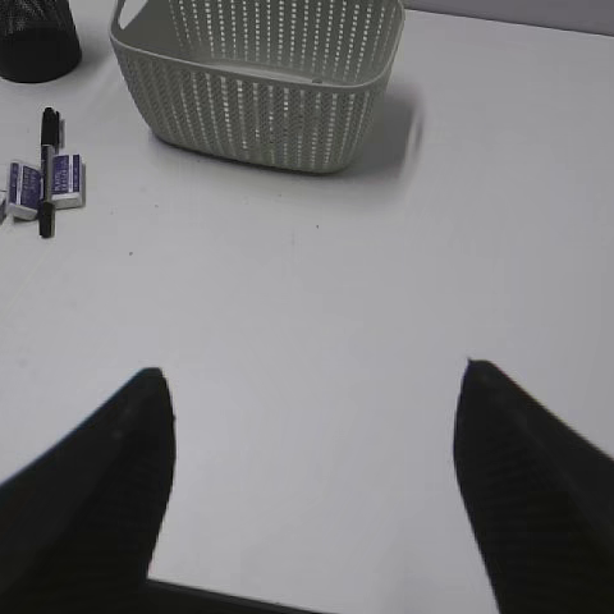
The z-distance from the camera to the basket near (259,77) is 0.416m.
For a straight-on approach to the basket near (259,77), shift the end effector 0.033m to the left and 0.026m up.
